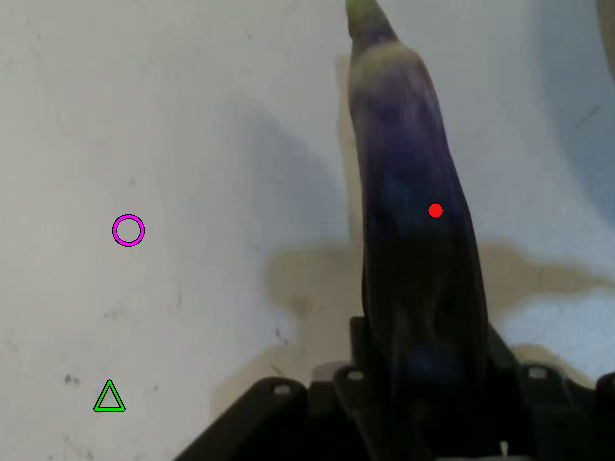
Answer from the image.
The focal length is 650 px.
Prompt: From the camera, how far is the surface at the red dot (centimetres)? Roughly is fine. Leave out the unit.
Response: 15

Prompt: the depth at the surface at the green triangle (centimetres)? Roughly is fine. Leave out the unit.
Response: 26

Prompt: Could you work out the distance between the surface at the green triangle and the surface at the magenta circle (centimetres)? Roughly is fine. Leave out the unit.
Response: 7

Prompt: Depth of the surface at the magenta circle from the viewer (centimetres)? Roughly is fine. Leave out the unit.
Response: 26

